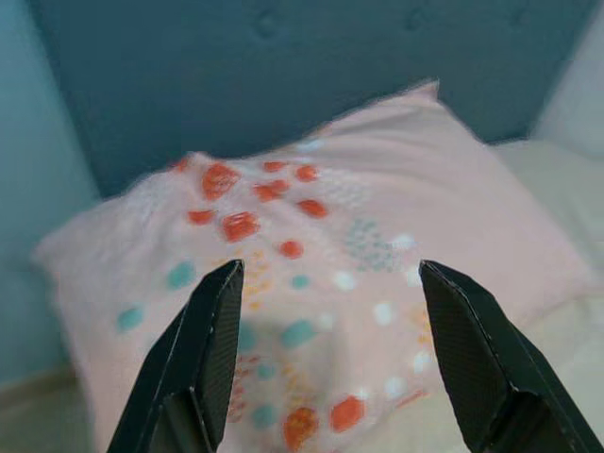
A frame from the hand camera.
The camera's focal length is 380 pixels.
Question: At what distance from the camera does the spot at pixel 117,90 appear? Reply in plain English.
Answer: Around 41.8 centimeters.

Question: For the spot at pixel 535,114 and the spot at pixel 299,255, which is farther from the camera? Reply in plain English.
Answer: The spot at pixel 535,114.

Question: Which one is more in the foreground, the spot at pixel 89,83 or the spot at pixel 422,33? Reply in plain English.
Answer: the spot at pixel 89,83

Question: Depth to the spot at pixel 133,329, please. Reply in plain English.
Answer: I'd estimate 30.4 centimeters.

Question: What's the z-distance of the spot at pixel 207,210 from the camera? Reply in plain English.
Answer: Close to 38.0 centimeters.

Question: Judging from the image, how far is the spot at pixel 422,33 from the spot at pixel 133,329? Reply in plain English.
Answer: approx 53.3 centimeters

